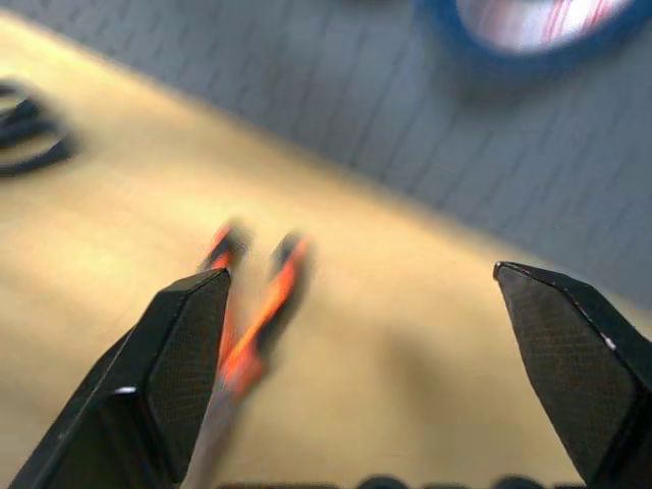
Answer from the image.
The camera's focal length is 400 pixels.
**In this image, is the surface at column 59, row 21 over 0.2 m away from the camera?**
yes

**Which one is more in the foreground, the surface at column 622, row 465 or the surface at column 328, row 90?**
the surface at column 622, row 465

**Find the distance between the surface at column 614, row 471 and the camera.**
0.064 m

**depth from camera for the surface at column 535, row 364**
0.086 m

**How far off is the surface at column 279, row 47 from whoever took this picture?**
0.259 m

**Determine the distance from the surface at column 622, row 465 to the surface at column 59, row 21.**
0.431 m

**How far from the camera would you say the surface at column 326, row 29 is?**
0.237 m

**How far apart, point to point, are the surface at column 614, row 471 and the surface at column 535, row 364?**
0.025 m

